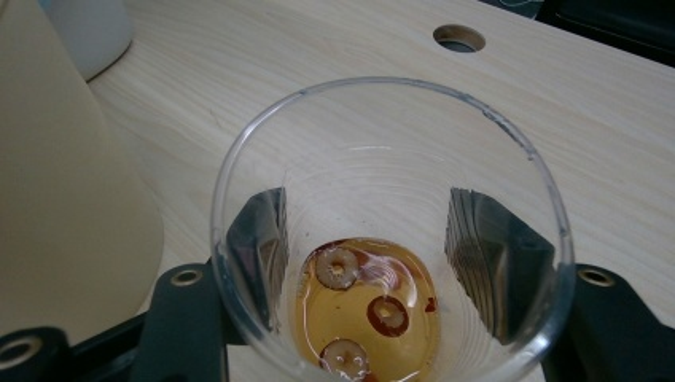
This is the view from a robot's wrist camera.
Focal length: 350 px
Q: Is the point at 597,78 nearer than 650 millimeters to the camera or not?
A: Yep.
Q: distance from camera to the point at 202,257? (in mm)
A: 190 millimeters.
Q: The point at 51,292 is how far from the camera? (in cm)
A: 12.5 centimeters.
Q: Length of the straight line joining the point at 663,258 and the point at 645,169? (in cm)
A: 7.2 centimeters.
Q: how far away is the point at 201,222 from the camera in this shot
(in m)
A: 0.203 meters.
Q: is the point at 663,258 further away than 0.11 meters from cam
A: Yep.
